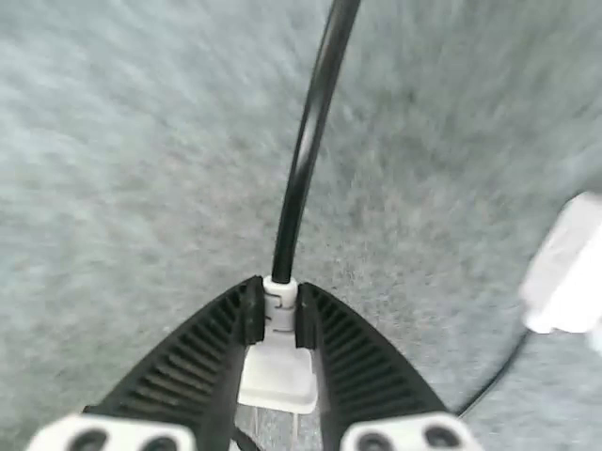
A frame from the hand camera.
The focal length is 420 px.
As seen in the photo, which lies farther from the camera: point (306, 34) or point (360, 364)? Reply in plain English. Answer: Checking point (306, 34) against point (360, 364), the farther from the camera turns out to be point (306, 34).
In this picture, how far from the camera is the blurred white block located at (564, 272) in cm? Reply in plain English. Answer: In this image, the depth of the blurred white block located at (564, 272) is roughly 16.5 centimeters.
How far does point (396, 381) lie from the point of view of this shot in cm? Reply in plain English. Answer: The range from the camera to point (396, 381) is 9.0 centimeters.
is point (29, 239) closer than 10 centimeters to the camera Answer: No
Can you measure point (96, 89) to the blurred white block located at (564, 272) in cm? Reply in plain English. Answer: As the crow flies, point (96, 89) to the blurred white block located at (564, 272) is 18.9 centimeters.
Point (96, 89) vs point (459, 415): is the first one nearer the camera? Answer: Yes
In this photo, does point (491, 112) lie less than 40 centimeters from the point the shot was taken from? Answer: Yes
